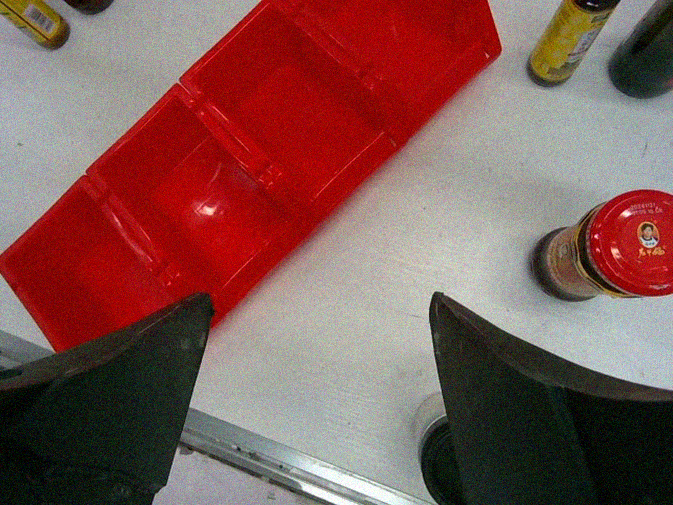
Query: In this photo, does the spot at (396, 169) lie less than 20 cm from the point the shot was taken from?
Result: Nope.
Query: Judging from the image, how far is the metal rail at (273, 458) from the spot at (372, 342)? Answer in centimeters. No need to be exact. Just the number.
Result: 15
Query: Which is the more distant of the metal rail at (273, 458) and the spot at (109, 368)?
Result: metal rail at (273, 458)
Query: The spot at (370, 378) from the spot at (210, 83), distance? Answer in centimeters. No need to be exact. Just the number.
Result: 32
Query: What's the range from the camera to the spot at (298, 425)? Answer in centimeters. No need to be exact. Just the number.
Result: 39
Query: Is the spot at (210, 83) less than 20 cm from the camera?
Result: Nope.
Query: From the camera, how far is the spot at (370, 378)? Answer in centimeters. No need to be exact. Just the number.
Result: 39
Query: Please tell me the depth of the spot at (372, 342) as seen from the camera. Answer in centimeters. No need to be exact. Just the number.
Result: 39
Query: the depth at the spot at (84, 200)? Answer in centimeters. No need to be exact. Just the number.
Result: 39
